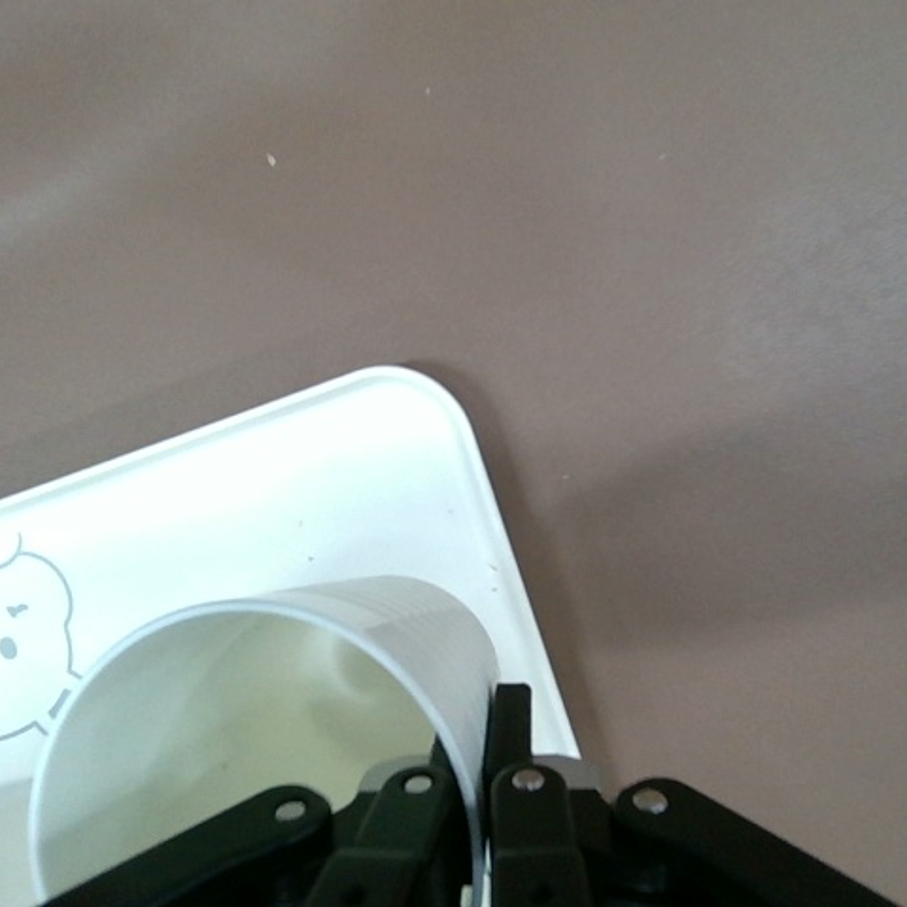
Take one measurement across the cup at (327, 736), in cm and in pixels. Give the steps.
Actual span: about 7.6 cm
Edge pixels: (49, 739), (483, 735)
Span in the image = sqrt((483 - 49)^2 + (739 - 735)^2) = 434 px
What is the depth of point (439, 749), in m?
0.131
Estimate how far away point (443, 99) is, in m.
0.266
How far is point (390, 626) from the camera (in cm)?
14.3
